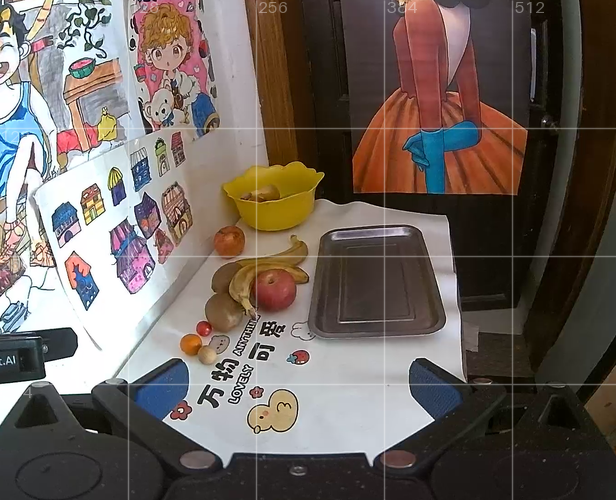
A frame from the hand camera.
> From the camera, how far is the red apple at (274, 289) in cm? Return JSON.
{"estimate_cm": 50.7}
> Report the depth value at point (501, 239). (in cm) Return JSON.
{"estimate_cm": 112.5}
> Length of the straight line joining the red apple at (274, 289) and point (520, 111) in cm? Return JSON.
{"estimate_cm": 95.3}
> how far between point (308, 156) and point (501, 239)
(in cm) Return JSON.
{"estimate_cm": 77.8}
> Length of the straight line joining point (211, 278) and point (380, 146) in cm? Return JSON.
{"estimate_cm": 65.6}
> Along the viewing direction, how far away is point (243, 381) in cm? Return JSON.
{"estimate_cm": 42.3}
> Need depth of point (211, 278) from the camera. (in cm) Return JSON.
{"estimate_cm": 62.1}
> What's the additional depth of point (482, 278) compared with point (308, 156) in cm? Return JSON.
{"estimate_cm": 33.6}
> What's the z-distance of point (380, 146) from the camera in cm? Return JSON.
{"estimate_cm": 98.9}
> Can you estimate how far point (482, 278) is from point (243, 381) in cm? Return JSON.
{"estimate_cm": 112.9}
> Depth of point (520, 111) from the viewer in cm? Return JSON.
{"estimate_cm": 86.5}
